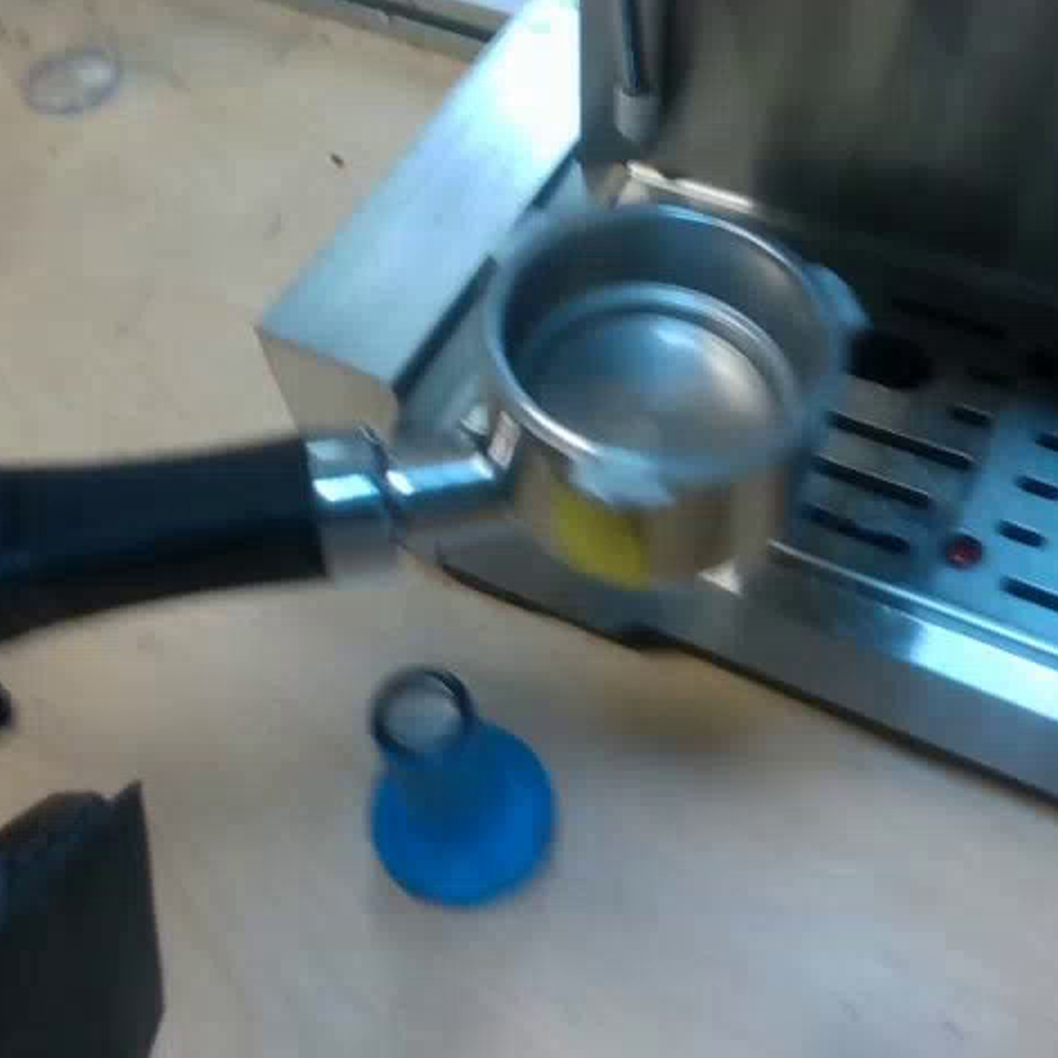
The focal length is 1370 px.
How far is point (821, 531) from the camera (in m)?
0.358
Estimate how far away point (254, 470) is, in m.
0.228
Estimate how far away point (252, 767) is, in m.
0.394
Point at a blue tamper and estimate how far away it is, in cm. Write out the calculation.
Position in the image: (463, 789)
Edge pixels: (378, 786), (549, 786)
Span in the image = 549 − 378 = 171 px
Physical span ≈ 4.6 cm
Distance from the camera = focal length × physical span / span in the image = 1370 × 4.6 / 171 = 36.9 cm
